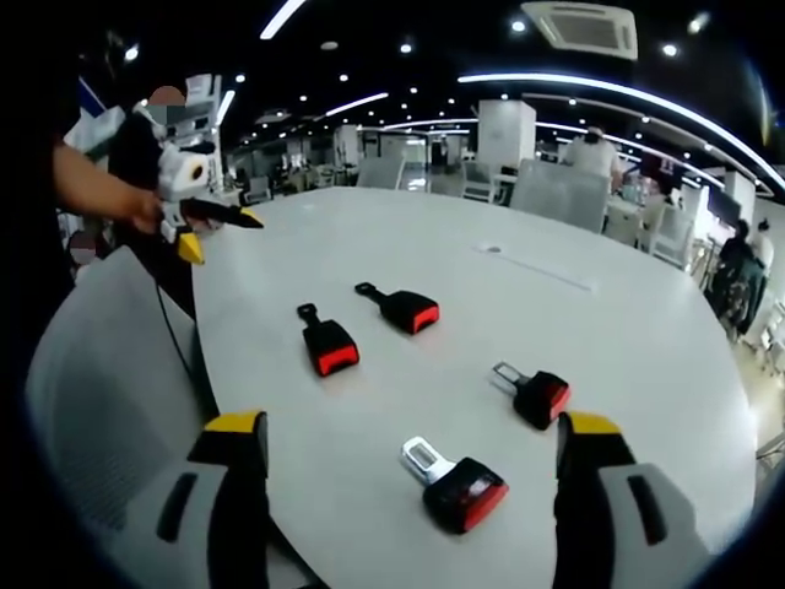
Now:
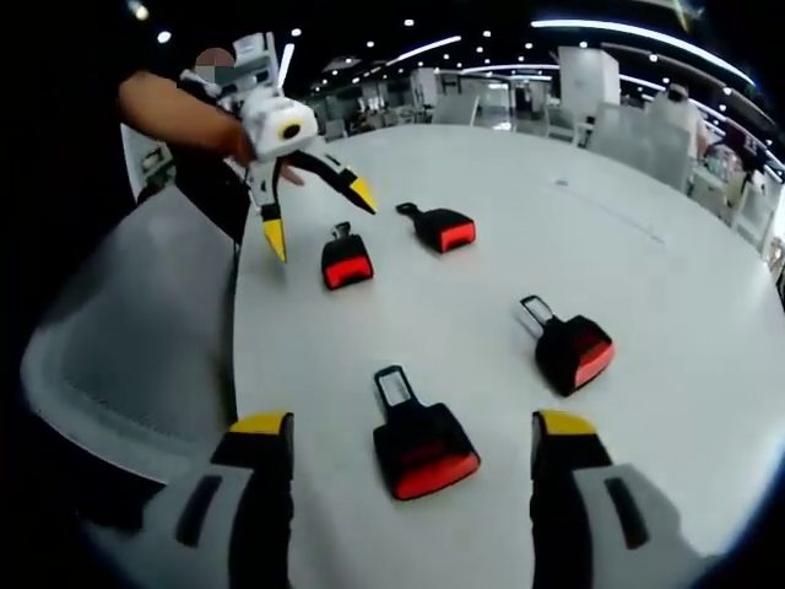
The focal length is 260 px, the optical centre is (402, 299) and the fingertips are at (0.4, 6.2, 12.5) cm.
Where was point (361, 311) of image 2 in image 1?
[356, 393]
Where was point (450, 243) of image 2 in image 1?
[420, 325]
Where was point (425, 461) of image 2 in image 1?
[476, 498]
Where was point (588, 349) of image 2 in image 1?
[554, 394]
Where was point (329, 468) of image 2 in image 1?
[388, 531]
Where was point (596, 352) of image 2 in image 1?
[560, 395]
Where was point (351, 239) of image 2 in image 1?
[329, 326]
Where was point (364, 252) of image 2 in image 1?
[350, 340]
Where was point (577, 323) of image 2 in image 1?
[540, 377]
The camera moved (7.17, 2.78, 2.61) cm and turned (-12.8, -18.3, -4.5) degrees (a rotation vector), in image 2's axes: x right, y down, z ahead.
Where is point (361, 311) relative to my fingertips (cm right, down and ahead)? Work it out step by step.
Match in image 1: (356, 393)
Lens distortion: small
Corrected for the turn = (356, 393) rotated by (12.8, 18.3, 4.5) degrees = (436, 330)
Shift in x = 436 − 361 = 75 px
Pixels from centre = 436 − 402 = 34 px
Depth = (focal length × move right − pixels from centre × move ahead) ÷ shift = (260 × 7.17 − 34 × 2.61) ÷ 75 = (1864.2 − 88.74) ÷ 75 = 1775.46 ÷ 75 = 23.7 cm
Right of the camera = (x − centre x) × depth ÷ focal length = (361 − 402) × 23.7 ÷ 260 = -3.7 cm
Down from the camera = (y − centre y) × depth ÷ focal length = (311 − 299) × 23.7 ÷ 260 = 1.1 cm
From the fingertips = (right, down, depth) − fingertips = (-3.7, 1.1, 23.7) − (0.4, 6.2, 12.5) = (-4.1, -5.1, 11.2) cm
Between the fingers? no
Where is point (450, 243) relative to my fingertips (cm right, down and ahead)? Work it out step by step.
Match in image 1: (420, 325)
Lens distortion: small
Corrected for the turn = (420, 325) rotated by (12.8, 18.3, 4.5) degrees = (509, 271)
Shift in x = 509 − 450 = 59 px
Pixels from centre = 509 − 402 = 107 px
Depth = (focal length × move right − pixels from centre × move ahead) ÷ shift = (260 × 7.17 − 107 × 2.61) ÷ 59 = (1864.2 − 279.27) ÷ 59 = 1584.93 ÷ 59 = 26.9 cm
Right of the camera ≈ 5.2 cm
Down from the camera ≈ -6.0 cm
From the fingertips = (right, down, depth) − fingertips = (5.2, -6.0, 26.9) − (0.4, 6.2, 12.5) = (4.8, -12.2, 14.4) cm
Between the fingers? no
